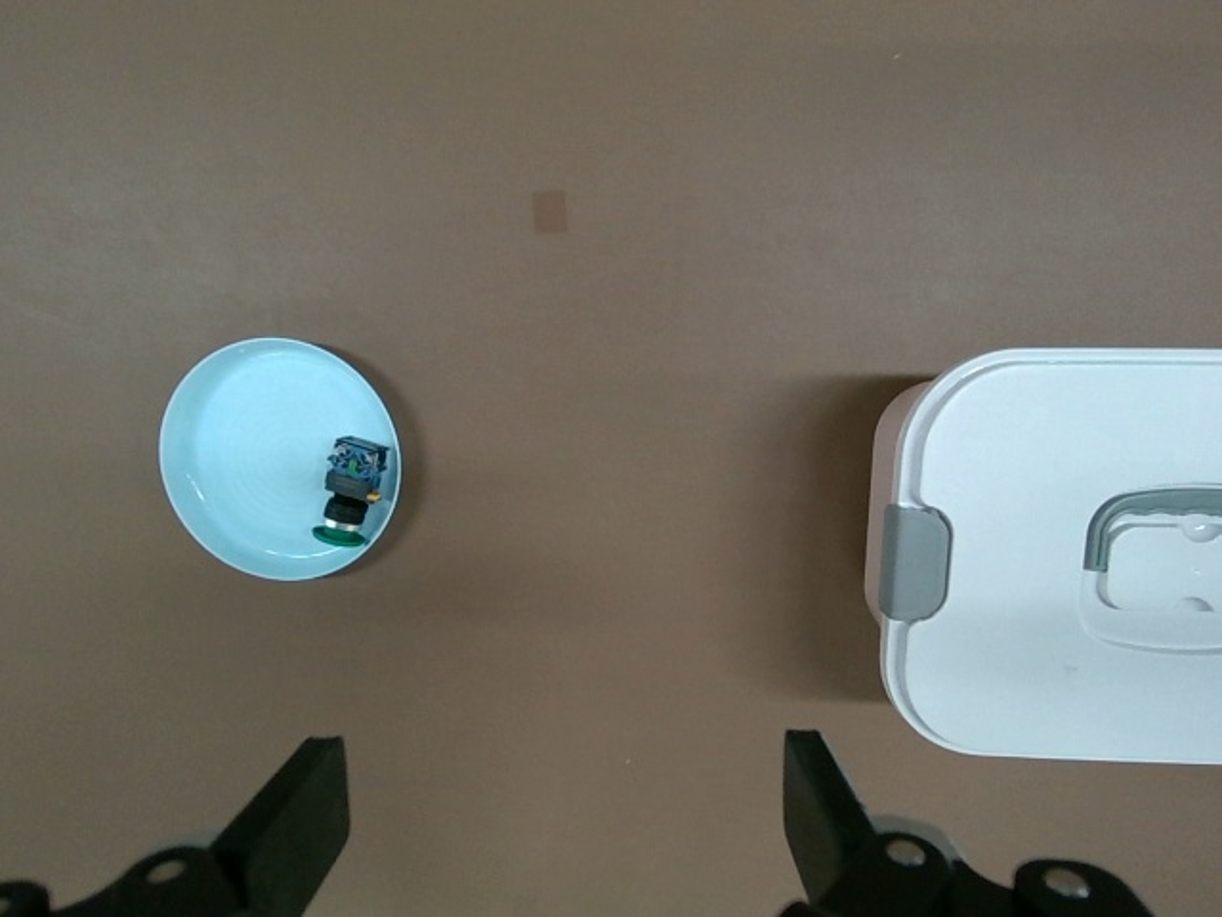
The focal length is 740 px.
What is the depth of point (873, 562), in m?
0.48
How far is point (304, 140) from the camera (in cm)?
53.6
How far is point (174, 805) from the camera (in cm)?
62.6
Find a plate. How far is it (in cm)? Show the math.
Position in the image: (252, 425)
Opposite edges: (279, 339), (279, 579)
Size in pixels = 579 - 339 = 240 px
Physical size ~ 18.5 cm
Depth = focal length * physical size / size in pixels = 740 * 18.5 / 240 = 57.0 cm
